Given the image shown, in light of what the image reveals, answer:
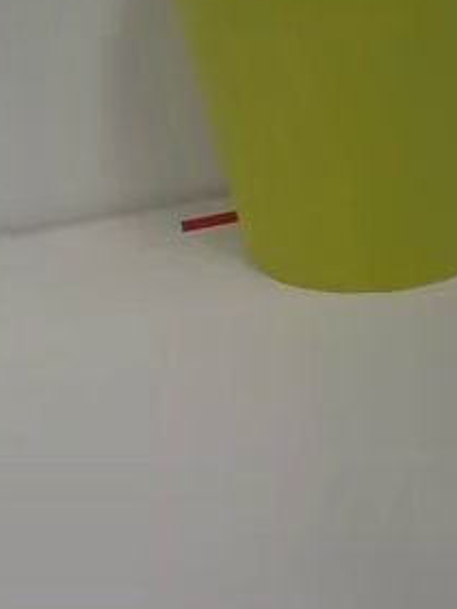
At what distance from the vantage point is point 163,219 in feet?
1.898

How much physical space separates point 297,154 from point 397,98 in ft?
0.171

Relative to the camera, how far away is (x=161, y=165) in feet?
1.924

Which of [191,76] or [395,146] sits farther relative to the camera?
[191,76]

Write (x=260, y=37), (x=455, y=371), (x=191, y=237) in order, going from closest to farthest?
(x=455, y=371)
(x=260, y=37)
(x=191, y=237)

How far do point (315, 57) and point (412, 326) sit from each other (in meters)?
0.126

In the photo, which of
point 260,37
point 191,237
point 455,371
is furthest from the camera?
point 191,237

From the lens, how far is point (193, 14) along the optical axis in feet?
1.361

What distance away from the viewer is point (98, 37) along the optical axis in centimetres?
54.8

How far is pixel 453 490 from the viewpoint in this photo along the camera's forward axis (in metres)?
0.299

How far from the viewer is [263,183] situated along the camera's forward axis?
440 mm

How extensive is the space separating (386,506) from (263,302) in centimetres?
17.5

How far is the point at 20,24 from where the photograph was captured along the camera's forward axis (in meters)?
0.542

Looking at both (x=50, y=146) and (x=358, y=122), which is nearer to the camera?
(x=358, y=122)

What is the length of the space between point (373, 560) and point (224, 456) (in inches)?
3.41

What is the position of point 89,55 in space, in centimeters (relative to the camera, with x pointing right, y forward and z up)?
(-8.4, 55.3, 14.8)

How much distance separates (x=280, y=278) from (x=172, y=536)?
0.646ft

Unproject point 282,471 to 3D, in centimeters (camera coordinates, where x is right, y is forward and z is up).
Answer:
(2.1, 32.6, -6.5)

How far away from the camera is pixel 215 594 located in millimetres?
274

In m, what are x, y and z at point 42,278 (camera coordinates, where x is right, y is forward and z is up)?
(-0.113, 0.533, 0.014)

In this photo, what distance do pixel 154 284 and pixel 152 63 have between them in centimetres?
14.8

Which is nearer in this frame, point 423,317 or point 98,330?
point 423,317

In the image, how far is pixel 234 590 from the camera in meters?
0.275
